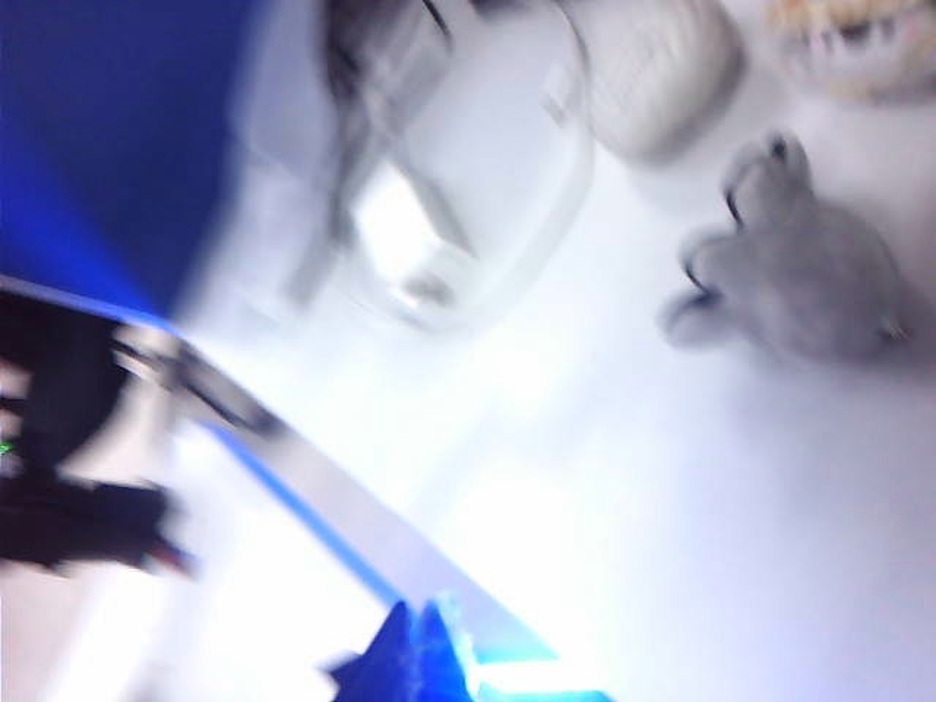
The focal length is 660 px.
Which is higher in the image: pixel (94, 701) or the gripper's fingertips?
the gripper's fingertips

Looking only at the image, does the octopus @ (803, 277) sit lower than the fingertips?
no

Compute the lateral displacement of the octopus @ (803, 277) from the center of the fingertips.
right by 10.6 cm

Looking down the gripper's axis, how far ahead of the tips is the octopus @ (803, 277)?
around 12.5 cm

